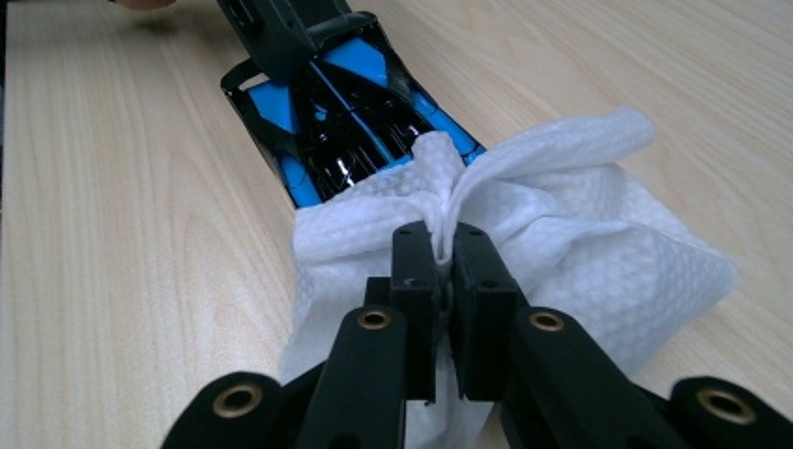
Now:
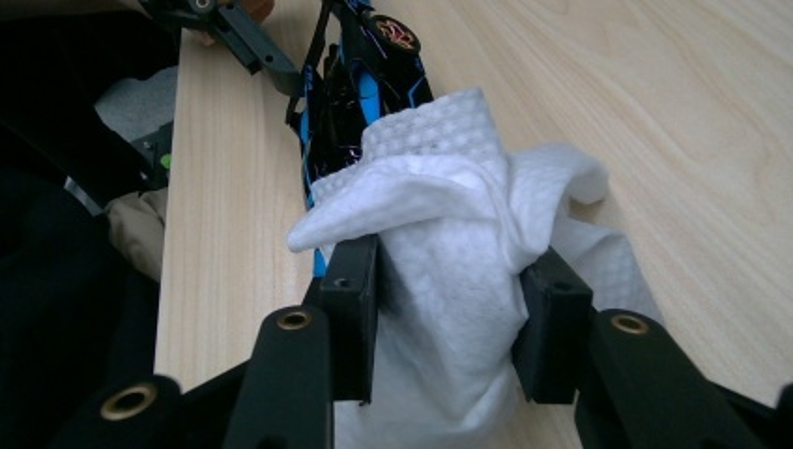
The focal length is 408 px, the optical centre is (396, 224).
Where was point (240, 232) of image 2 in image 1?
[125, 269]
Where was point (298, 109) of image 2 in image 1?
moved
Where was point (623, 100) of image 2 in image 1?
[540, 106]
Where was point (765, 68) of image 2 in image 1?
[645, 81]
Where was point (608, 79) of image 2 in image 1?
[523, 87]
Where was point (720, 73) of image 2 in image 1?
[613, 84]
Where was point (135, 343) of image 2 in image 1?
out of view
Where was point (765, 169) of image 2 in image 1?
[668, 164]
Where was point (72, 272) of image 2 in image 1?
out of view
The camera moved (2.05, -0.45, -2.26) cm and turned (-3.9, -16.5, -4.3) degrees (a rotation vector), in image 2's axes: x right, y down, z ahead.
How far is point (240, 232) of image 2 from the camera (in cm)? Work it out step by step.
In image 1: (125, 269)
Lens distortion: small
Without the rotation = (125, 269) rotated by (3.9, 16.5, 4.3) degrees = (270, 223)
Parallax in x = 270 - 240 = 30 px
Pixels from centre = 270 - 396 = -126 px
Depth = (focal length * move right - pixels from centre * move ahead) / parallax = (408 * 2.05 - (-126) * (-2.26)) / 30 = (836.4 - 284.76) / 30 = 551.64 / 30 = 18.4 cm
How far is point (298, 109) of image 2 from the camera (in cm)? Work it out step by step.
In image 1: it moved, so can't triangulate
Depth by eye: about 17.3 cm
